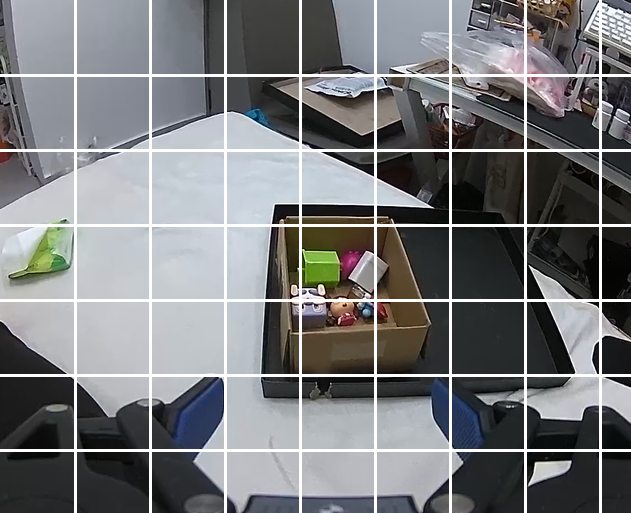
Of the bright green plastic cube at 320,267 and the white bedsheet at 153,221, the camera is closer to the bright green plastic cube.
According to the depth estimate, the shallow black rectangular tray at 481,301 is 58.6 cm from the camera.
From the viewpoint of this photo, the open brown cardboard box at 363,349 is 43.0 cm away.
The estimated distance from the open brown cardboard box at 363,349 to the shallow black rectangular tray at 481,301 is 25.3 cm.
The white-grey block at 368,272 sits 55.1 cm from the camera.
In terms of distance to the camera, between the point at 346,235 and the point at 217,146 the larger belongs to the point at 217,146.
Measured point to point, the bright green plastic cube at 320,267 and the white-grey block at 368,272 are 6.4 cm apart.
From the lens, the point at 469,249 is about 67.3 cm away.
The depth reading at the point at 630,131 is 61.3 cm.
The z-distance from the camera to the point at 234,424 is 42.4 cm.
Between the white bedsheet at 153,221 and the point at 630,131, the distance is 90.1 cm.
